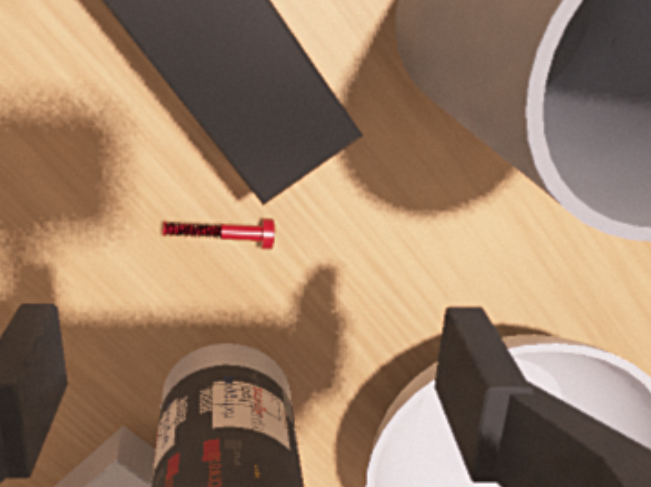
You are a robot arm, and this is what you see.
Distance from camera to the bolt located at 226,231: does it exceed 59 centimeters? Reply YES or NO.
NO
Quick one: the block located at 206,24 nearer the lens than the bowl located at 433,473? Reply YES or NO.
YES
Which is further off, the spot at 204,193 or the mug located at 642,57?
The more distant is the spot at 204,193.
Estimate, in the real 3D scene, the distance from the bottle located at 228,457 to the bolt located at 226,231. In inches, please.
Around 3.1 inches.
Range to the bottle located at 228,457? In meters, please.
It's about 0.216 meters away.
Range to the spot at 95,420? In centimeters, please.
It's 28.3 centimeters away.
